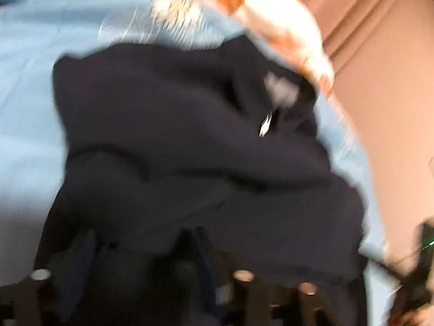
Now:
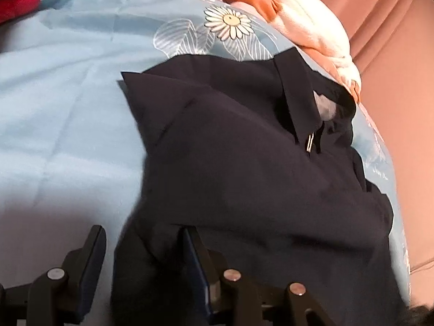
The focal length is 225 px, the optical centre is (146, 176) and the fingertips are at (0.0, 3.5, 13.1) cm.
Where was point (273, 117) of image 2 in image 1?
[220, 104]
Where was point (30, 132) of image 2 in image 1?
out of view
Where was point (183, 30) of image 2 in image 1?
[127, 22]
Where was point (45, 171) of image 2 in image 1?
out of view
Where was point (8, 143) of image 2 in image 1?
out of view
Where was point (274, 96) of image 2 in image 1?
[222, 82]
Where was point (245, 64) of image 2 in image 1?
[192, 53]
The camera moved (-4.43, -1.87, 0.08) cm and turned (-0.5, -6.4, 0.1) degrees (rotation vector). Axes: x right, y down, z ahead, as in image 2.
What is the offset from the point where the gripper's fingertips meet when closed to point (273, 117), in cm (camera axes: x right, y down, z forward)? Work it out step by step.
Same point in image 1: (220, 104)
Lens distortion: too large to triangulate
Depth ≈ 24.9 cm
Right of the camera ≈ 16.3 cm
Down from the camera ≈ -7.6 cm
Offset = (right, down, depth) − fingertips = (16.3, -7.6, 24.9) − (0.0, 3.5, 13.1) = (16.3, -11.1, 11.8) cm
Would closing now pinch that exact spot? no
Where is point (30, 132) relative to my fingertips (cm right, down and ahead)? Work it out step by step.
Same point in image 1: out of view, so can't triangulate
Depth ≈ 15.5 cm
Right of the camera ≈ -9.0 cm
Down from the camera ≈ -3.4 cm
Offset = (right, down, depth) − fingertips = (-9.0, -3.4, 15.5) − (0.0, 3.5, 13.1) = (-9.0, -6.9, 2.4) cm
Would closing now pinch that exact spot? no
